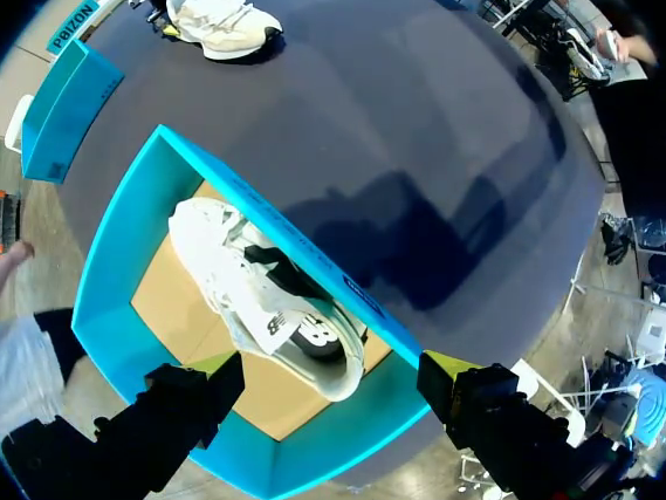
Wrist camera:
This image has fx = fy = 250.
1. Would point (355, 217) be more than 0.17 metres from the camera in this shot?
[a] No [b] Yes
[b] Yes
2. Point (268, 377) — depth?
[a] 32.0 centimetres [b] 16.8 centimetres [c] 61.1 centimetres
[a] 32.0 centimetres
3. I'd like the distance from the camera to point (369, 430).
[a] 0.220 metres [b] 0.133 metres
[a] 0.220 metres
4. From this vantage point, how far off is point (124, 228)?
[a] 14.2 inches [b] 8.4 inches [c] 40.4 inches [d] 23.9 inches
[b] 8.4 inches
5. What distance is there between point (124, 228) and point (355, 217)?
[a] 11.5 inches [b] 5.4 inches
[a] 11.5 inches
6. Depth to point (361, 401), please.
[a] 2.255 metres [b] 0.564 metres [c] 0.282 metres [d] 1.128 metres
[c] 0.282 metres
